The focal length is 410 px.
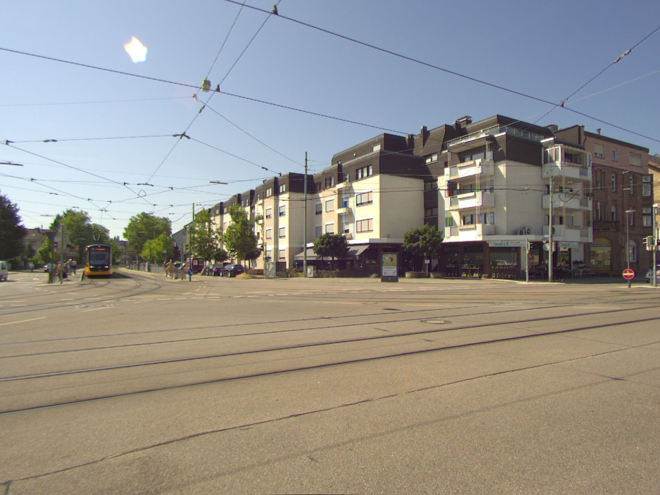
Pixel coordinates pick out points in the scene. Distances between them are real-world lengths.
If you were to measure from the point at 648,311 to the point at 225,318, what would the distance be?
11.9 m

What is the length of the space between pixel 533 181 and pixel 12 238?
8838 cm

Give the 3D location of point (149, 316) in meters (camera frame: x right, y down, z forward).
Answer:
(-4.72, 1.73, 10.44)

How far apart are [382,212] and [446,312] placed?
100ft

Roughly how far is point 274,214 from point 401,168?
19.1 metres

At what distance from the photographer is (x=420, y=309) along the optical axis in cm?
1240

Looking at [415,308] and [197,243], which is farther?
[197,243]

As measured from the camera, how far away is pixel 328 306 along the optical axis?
13024 mm

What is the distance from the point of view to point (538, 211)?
38.8m

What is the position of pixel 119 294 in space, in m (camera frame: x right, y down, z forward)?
(-9.24, 1.98, 17.45)

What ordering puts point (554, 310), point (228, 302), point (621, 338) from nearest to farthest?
point (621, 338) < point (554, 310) < point (228, 302)

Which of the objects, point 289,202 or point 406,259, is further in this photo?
point 289,202

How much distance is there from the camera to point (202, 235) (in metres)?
55.0

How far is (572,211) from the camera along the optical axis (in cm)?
4185

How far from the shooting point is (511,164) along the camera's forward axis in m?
36.8

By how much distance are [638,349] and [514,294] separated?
36.4 ft

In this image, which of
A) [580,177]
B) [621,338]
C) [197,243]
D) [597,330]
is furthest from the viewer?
[197,243]

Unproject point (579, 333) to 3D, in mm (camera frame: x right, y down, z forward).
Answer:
(5062, 1681, 8413)

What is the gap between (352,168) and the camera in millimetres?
45166

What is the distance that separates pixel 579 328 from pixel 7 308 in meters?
15.8

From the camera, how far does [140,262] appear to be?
6690 centimetres

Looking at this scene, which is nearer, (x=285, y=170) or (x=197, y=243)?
(x=285, y=170)

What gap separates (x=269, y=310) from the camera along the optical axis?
1174 cm
